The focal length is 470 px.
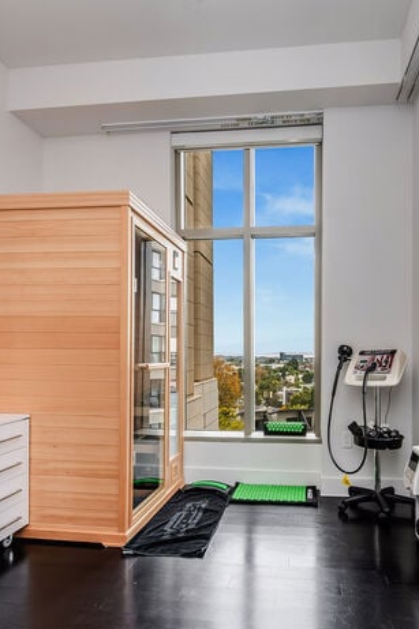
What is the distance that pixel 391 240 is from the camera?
12.2ft

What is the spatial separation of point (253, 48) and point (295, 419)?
2.97 metres

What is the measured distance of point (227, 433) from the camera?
4.14 metres

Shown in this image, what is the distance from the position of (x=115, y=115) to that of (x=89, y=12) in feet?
2.52

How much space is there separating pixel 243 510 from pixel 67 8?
3619mm

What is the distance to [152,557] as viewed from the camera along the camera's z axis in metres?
2.54

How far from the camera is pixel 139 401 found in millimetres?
3028

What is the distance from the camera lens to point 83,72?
398 centimetres

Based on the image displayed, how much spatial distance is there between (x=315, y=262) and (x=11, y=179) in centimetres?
259

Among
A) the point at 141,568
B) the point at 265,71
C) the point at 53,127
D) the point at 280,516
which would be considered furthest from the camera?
the point at 53,127

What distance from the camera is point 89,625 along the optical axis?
1.88 m

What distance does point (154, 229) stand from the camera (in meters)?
3.29

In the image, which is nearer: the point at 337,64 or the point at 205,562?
the point at 205,562

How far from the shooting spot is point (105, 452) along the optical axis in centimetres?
277

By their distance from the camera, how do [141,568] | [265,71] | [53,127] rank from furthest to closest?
[53,127] → [265,71] → [141,568]

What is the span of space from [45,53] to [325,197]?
2.40m

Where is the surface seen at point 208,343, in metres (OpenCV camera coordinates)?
(0.00, 0.28, 4.29)

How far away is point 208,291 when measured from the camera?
4336mm

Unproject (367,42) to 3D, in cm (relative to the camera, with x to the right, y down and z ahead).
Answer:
(117, -197, 354)

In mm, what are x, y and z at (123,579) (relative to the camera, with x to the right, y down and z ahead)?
(-434, 1346, 2295)

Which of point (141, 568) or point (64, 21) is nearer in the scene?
point (141, 568)

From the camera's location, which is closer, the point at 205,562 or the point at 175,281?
the point at 205,562

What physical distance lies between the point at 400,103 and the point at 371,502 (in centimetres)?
315
